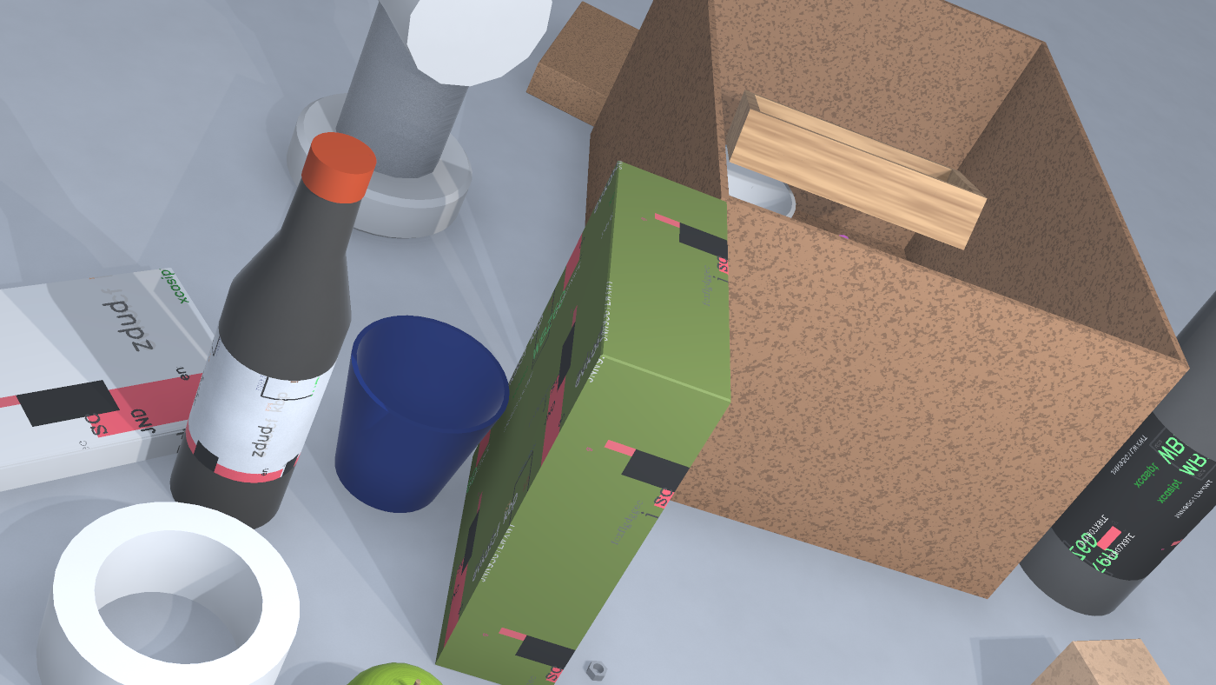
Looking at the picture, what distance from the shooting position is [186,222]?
0.944 metres

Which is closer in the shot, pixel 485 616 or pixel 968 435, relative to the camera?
pixel 485 616

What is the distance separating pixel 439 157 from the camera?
1.030 meters

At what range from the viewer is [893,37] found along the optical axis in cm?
116.0

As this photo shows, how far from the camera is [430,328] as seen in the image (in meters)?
0.839

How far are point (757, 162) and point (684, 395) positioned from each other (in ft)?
1.277

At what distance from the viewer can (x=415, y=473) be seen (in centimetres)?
80.3

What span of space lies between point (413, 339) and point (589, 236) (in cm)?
14.0

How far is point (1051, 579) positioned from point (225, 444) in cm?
57.5

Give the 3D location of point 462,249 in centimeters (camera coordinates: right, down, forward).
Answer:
(-10.3, -6.6, 104.0)

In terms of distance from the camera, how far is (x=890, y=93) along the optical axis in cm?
119.1

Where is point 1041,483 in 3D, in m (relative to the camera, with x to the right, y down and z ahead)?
(0.270, 0.088, 0.916)

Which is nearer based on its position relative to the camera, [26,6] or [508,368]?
[508,368]

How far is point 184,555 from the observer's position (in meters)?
0.716

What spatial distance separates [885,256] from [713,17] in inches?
9.11

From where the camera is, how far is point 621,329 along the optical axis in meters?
0.650

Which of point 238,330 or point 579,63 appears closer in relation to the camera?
point 238,330
